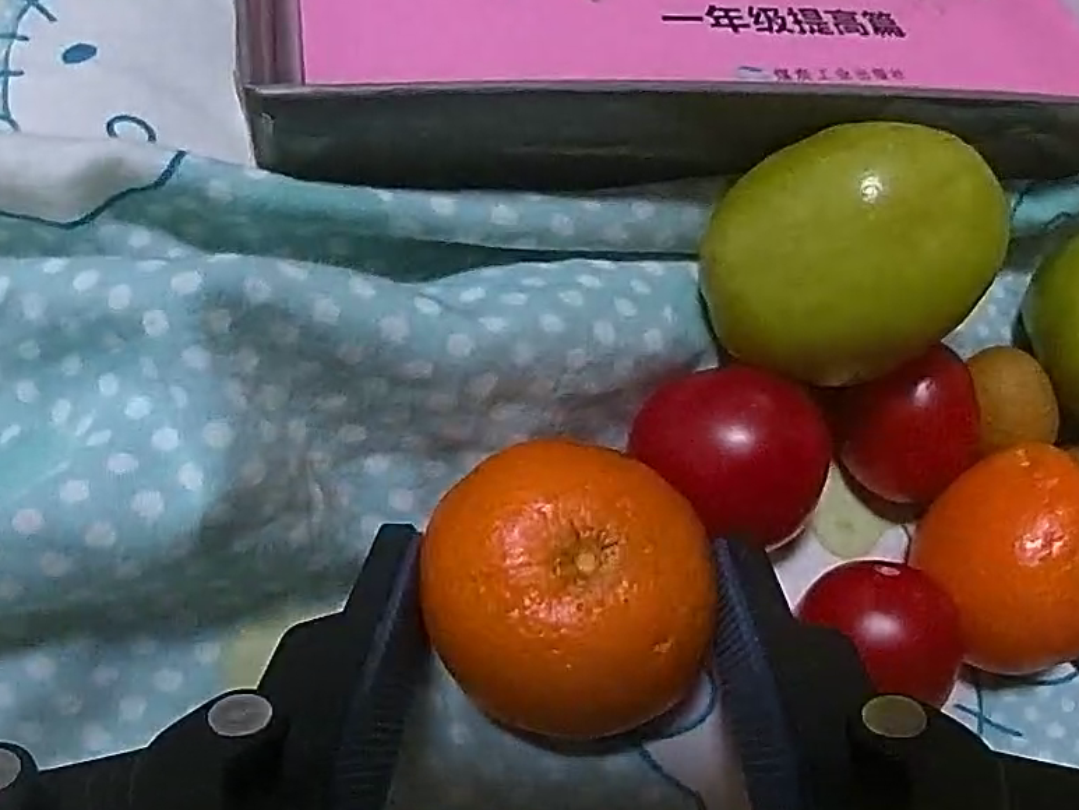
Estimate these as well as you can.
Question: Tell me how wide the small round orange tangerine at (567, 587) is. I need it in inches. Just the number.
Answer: 1.5

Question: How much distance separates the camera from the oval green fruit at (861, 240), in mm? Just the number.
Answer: 118

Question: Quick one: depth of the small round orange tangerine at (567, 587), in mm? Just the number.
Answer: 99

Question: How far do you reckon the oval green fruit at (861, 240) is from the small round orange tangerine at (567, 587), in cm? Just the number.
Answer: 6.3

